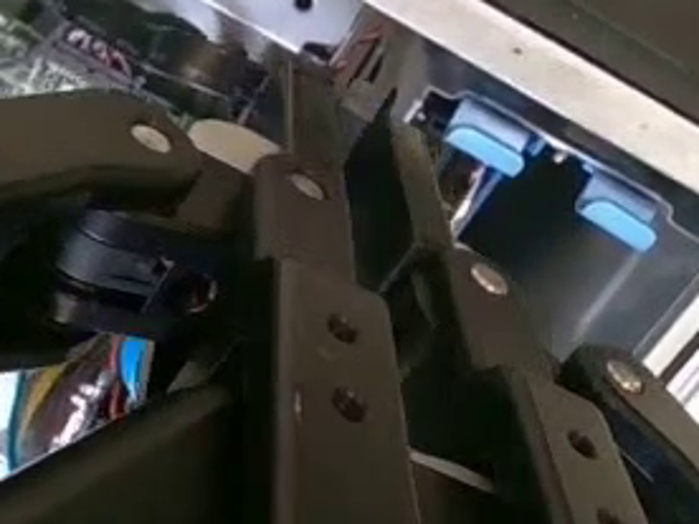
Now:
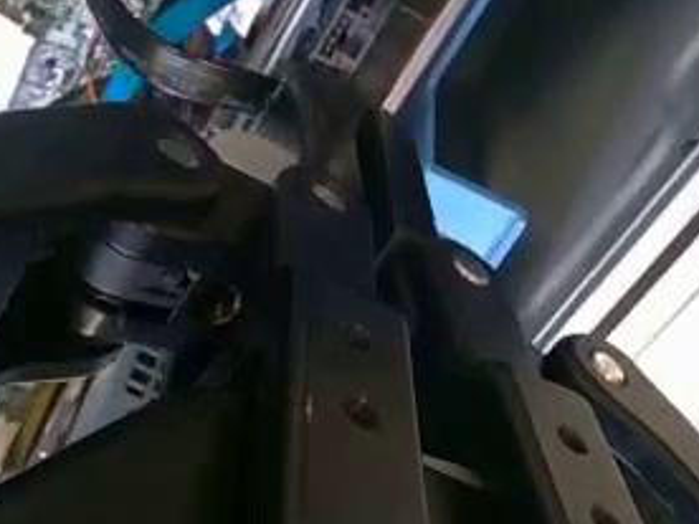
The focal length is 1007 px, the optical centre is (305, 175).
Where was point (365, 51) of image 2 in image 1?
hidden
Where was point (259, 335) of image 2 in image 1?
on the gripper
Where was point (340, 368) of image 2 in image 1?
on the gripper
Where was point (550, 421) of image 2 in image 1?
on the gripper
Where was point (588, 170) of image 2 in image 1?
hidden
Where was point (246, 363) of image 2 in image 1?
on the gripper
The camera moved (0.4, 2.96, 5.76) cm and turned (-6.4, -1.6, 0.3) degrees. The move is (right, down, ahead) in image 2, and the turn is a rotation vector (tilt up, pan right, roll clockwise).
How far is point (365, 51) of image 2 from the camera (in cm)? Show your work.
Same point in image 1: hidden, so can't triangulate
Estimated depth ≈ 17.4 cm
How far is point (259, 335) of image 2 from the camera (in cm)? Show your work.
Same point in image 1: it moves with the camera, so can't triangulate
Estimated depth ≈ 9.7 cm
